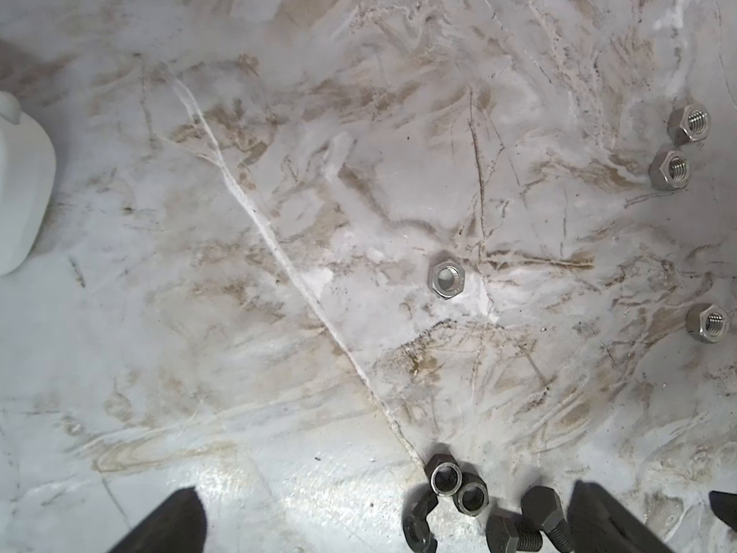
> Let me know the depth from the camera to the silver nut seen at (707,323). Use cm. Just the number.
30.3
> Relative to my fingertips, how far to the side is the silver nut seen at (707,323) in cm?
23.5 right
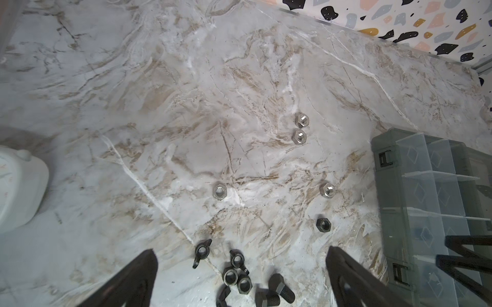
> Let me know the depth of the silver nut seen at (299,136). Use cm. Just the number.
33.7
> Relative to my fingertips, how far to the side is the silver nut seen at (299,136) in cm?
11.5 right
